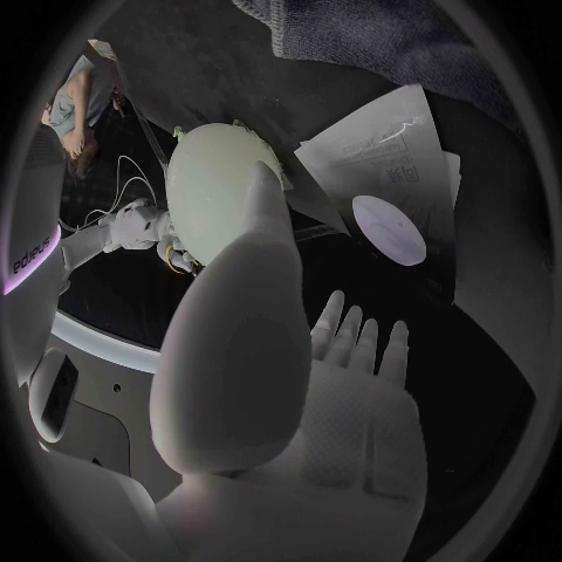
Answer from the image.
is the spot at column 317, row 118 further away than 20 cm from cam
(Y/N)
N

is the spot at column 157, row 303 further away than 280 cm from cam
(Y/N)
N

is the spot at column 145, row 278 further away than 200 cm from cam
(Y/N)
N

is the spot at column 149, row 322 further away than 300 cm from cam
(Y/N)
N

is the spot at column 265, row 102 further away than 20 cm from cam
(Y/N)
N

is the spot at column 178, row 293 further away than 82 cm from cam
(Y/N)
Y

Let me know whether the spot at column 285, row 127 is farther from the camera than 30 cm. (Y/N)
N

